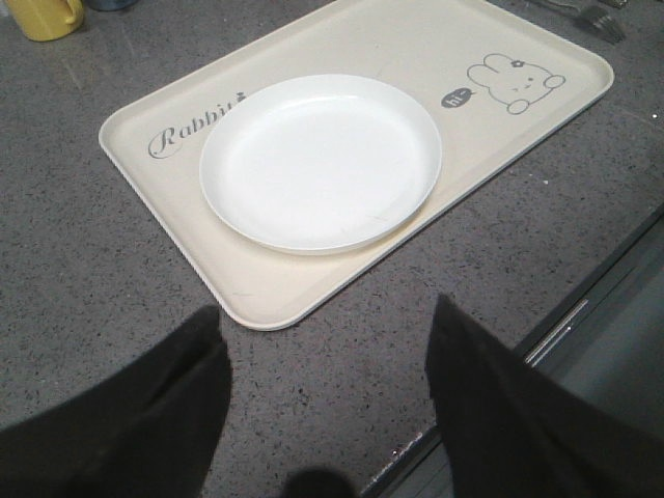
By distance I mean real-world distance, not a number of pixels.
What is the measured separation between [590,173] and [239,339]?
27.8 cm

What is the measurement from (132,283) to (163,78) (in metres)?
0.231

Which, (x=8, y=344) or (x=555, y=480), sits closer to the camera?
(x=555, y=480)

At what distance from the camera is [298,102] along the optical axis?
440 mm

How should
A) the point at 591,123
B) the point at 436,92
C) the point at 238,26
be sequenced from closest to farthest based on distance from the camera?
the point at 591,123 < the point at 436,92 < the point at 238,26

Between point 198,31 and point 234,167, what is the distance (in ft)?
0.710

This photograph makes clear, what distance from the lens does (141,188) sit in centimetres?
39.9

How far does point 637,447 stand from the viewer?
67 millimetres

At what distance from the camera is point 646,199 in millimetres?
360

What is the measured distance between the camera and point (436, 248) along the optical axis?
349 mm

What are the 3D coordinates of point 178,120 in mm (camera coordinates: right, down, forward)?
(-135, -92, 449)

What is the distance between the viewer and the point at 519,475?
7.7 centimetres

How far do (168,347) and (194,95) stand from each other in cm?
41.5

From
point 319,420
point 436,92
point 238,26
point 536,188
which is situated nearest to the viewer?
point 319,420

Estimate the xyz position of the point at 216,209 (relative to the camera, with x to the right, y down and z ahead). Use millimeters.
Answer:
(-82, -12, 359)

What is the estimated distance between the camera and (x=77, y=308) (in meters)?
0.344

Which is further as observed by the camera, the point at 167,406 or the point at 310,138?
the point at 310,138

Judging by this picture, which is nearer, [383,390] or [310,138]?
[383,390]

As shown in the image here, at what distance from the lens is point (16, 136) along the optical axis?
1.506 ft

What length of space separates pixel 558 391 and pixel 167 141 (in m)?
0.408

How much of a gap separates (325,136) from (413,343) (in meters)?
0.189

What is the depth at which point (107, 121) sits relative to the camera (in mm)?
437

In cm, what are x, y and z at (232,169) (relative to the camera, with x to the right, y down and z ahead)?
(-7.9, -4.5, 40.2)
